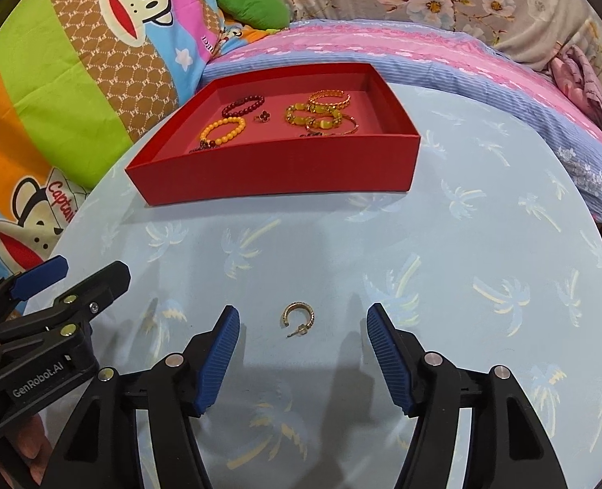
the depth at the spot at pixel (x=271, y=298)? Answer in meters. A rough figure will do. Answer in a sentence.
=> That's 0.15 metres.
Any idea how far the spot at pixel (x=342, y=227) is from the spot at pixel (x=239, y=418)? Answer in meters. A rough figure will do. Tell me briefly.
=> Looks like 0.14 metres.
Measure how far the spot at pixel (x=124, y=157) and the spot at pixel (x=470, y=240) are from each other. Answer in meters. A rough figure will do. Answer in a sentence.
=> That's roughly 0.45 metres.
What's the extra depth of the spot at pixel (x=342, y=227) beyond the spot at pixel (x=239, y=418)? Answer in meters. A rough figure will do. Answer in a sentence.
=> I'd say 0.06 metres.
